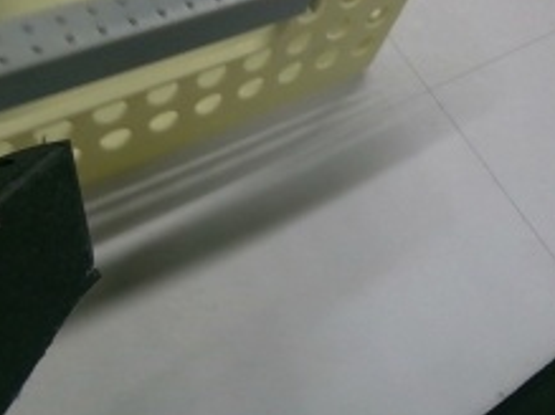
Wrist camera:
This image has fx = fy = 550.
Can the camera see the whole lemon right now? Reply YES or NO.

NO.

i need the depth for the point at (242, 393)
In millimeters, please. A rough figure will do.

160

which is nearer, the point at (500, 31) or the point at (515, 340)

point at (515, 340)

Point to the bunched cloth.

Not visible.

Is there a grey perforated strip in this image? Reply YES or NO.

YES.

